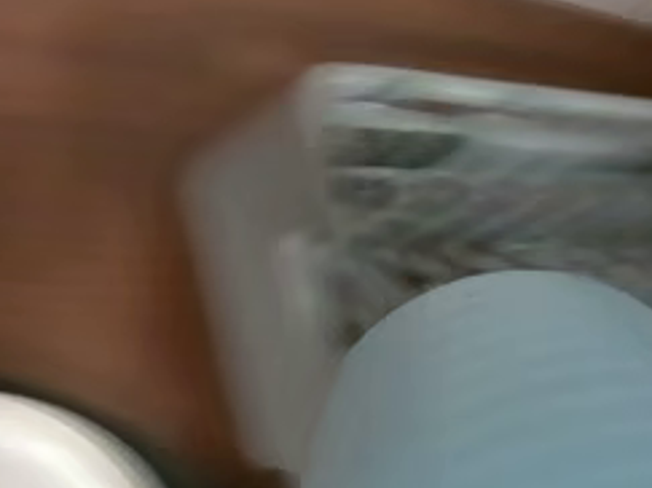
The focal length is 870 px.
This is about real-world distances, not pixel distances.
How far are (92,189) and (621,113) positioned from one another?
1.000 feet

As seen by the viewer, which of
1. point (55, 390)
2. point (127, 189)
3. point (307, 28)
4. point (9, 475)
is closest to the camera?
point (9, 475)

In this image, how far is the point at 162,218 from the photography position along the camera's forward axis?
403 millimetres

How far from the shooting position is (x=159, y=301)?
38.8cm

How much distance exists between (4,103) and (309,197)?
0.139 meters

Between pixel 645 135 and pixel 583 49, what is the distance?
0.124m

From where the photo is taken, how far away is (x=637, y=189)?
53.1 centimetres

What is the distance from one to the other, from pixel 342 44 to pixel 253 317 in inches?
7.40

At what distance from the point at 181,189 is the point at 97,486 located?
14.7 cm

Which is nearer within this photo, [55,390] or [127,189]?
[55,390]

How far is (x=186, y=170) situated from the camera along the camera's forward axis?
0.420 m

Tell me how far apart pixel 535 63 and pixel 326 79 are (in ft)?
0.804

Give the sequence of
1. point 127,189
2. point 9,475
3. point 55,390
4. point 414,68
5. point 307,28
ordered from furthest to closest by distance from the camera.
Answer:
point 414,68 > point 307,28 > point 127,189 > point 55,390 > point 9,475

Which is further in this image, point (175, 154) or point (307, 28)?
point (307, 28)

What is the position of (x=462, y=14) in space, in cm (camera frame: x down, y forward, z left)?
(-14.4, 57.4, -8.5)

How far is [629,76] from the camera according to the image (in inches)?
25.87

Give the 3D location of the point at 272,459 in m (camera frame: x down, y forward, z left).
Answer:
(0.097, 0.381, 0.024)

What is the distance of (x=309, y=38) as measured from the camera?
0.494 metres

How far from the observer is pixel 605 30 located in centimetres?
65.8

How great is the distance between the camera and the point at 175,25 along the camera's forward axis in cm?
44.6

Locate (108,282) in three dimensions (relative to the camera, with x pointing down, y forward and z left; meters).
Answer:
(0.017, 0.377, 0.095)

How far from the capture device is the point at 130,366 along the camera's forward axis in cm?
36.9

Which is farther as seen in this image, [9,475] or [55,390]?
[55,390]
